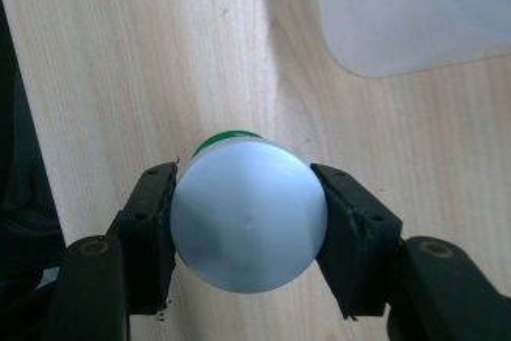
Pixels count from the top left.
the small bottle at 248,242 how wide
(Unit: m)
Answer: roughly 0.04 meters
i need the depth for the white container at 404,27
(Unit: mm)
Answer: roughly 173 millimeters
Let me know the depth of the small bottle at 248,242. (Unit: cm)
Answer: roughly 8 centimeters
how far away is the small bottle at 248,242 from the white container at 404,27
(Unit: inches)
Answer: roughly 6 inches
